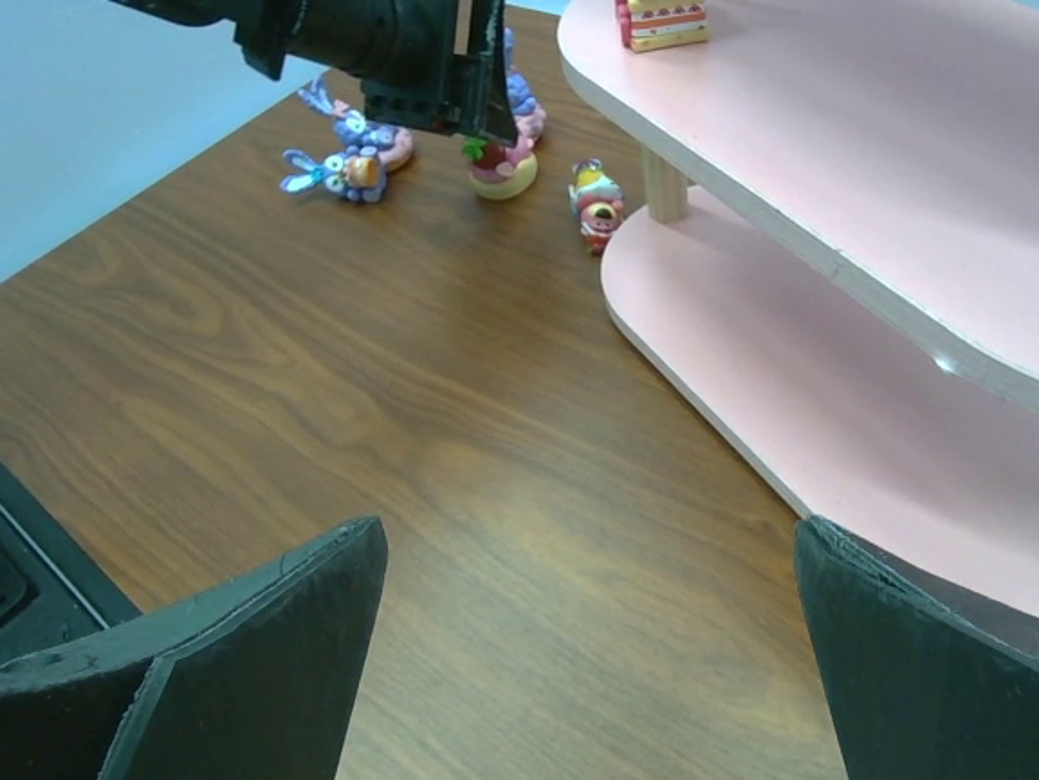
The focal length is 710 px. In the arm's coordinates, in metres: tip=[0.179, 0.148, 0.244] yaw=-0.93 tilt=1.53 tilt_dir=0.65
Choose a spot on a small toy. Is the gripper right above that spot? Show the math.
Small toy: at (596, 194)
Where the gripper would land: (660, 778)
Gap right in the picture ~ -0.024 m
Gap up in the picture ~ 0.404 m
Picture right, in the arm's axes = (cos(yaw), sin(yaw)) = (cos(-0.93), sin(-0.93)) = (0.598, -0.802)
Picture up, in the arm's axes = (-sin(yaw), cos(yaw)) = (0.802, 0.598)
Move = gap right * picture right + gap up * picture up = -0.024 * (0.598, -0.802) + 0.404 * (0.802, 0.598) = (0.310, 0.261) m
Goal = tip + move = (0.179, 0.148) + (0.310, 0.261) = (0.489, 0.409) m
Distance to move = sqrt(0.310**2 + 0.261**2) = 0.405 m
Lined up (within 0.02 m)? 0.405 >= 0.02, so no
